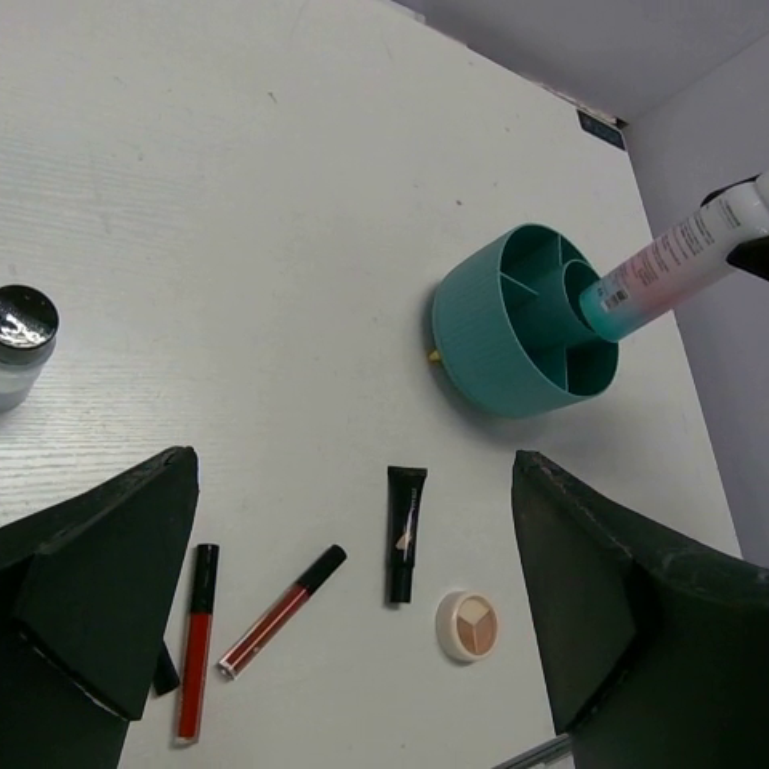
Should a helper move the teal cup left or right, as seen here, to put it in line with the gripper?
left
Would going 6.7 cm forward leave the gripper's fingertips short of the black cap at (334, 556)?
yes
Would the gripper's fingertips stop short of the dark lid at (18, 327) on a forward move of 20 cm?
no
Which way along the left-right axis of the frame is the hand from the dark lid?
right
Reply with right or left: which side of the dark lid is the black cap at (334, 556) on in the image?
right
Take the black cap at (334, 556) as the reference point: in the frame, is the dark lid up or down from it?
up
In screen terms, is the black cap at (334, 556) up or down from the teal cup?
down
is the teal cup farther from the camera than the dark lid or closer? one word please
farther
